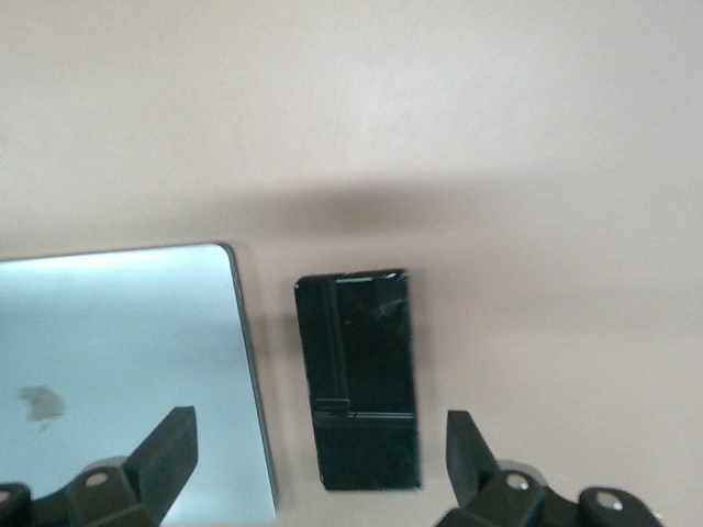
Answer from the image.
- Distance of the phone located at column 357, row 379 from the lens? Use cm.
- In this image, the depth of the phone located at column 357, row 379 is roughly 27.7cm.
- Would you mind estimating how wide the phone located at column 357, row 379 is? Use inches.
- In reality, the phone located at column 357, row 379 is 2.7in wide.
